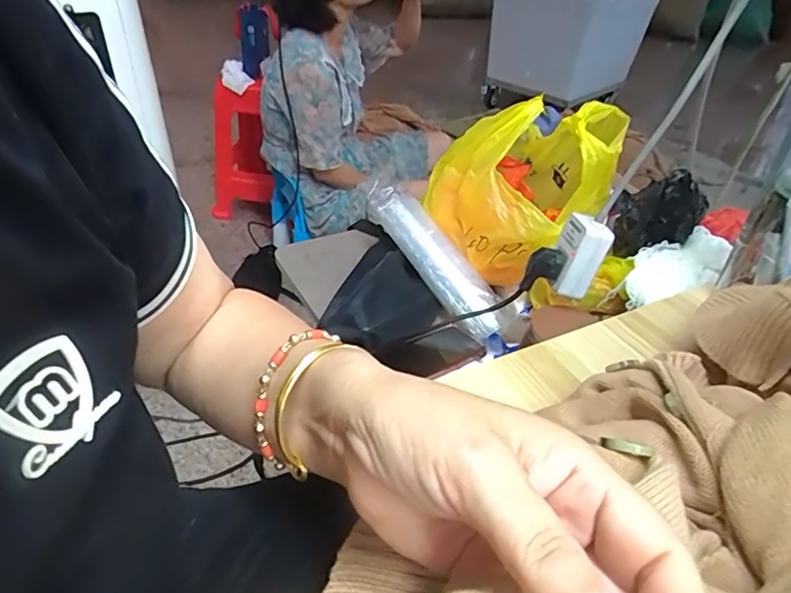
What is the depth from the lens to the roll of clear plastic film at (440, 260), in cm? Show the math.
Opposite edges: (370, 183), (496, 332)
Physical size across the view ≈ 30.3 cm
Size in pixels = √((496 - 370)² + (332 - 183)²) = 195 px
Focal length ≈ 510 px
Distance = focal length × physical size / size in pixels = 510 × 30.3 / 195 = 79.2 cm
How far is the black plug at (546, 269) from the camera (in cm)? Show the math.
Opposite edges: (520, 291), (566, 256)
Physical size across the view ≈ 6.9 cm
Size in pixels = √((566 - 520)² + (291 - 256)²) = 58 px
Distance = focal length × physical size / size in pixels = 510 × 6.9 / 58 = 60.7 cm
